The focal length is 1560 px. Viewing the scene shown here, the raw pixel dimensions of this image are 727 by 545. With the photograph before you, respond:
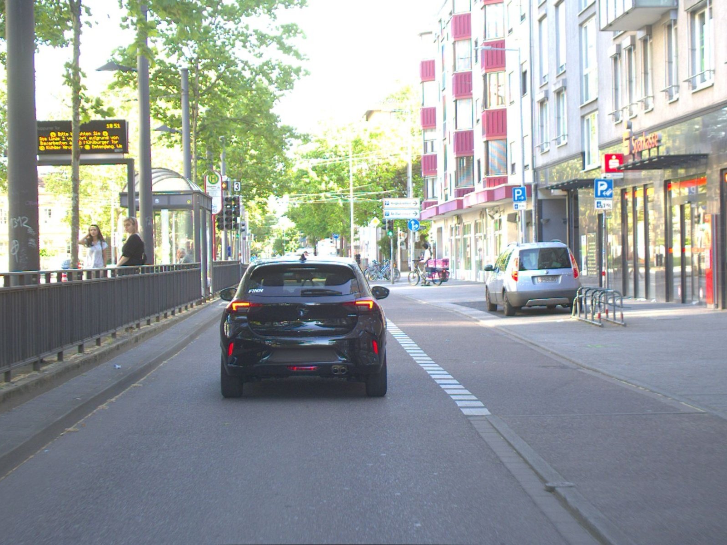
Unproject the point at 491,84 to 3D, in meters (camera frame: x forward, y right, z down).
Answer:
(72.37, 5.95, -8.69)

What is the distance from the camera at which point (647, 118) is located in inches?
1621

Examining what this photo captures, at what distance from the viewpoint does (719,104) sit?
33882 millimetres

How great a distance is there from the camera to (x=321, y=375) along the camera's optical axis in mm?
14872

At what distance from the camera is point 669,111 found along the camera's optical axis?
38452 millimetres

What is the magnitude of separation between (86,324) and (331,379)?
363 centimetres

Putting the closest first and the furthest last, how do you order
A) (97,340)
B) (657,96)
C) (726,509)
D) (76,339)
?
1. (726,509)
2. (76,339)
3. (97,340)
4. (657,96)

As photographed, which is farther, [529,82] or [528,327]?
[529,82]

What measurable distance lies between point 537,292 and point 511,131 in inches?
1190

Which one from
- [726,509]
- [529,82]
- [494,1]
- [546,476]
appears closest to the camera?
[726,509]

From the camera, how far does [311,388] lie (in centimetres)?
1502

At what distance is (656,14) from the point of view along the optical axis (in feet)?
118

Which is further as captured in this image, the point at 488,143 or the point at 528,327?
the point at 488,143

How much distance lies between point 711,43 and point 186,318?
13736 mm

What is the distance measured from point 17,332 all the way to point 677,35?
26.8 m

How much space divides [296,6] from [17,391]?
30.8 meters

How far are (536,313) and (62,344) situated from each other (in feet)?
66.5

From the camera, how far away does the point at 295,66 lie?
44683mm

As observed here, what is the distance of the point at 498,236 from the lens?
233 ft

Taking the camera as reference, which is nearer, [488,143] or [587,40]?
[587,40]

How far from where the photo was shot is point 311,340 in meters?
15.0

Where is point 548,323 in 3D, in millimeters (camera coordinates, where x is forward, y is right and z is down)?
(33235, 3936, 1071)

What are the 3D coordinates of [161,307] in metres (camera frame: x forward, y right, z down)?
(24.76, -3.23, 0.55)
